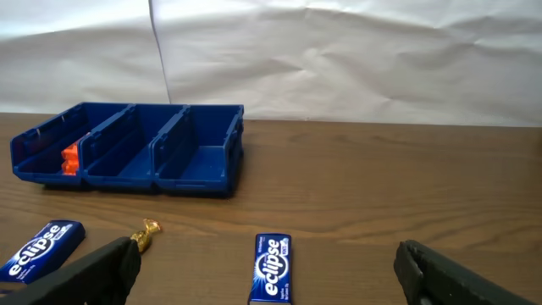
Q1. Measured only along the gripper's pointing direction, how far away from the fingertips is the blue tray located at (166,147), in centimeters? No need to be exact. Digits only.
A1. 27

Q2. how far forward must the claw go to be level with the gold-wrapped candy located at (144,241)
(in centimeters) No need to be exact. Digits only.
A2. 15

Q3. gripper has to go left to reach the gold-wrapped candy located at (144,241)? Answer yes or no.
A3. Yes.

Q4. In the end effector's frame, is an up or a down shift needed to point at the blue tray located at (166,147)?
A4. down

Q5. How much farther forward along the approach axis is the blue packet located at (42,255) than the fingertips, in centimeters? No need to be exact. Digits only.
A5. 12

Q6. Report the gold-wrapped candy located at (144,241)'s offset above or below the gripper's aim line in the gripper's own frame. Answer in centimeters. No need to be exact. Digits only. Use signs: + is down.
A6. 16

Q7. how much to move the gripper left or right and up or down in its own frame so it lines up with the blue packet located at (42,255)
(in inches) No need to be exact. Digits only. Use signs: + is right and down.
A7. [-9, 6]

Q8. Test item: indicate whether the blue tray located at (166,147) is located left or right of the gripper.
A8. left

